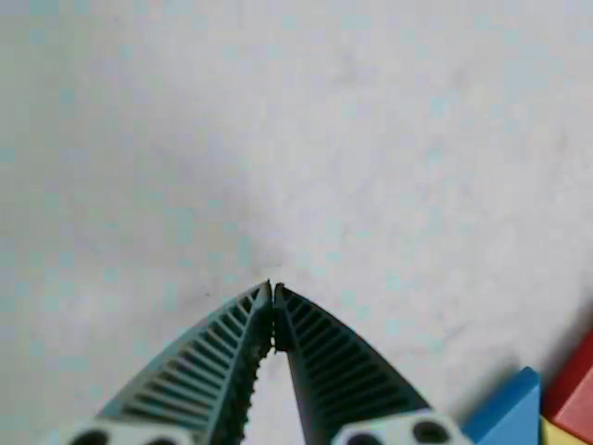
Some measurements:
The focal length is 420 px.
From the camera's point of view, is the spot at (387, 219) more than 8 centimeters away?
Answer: Yes
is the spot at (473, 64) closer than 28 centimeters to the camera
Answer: Yes
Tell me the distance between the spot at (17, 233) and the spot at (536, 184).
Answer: 16.2 centimeters
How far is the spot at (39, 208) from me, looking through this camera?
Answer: 13.1 centimeters
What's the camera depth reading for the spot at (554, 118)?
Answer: 12.5 centimeters
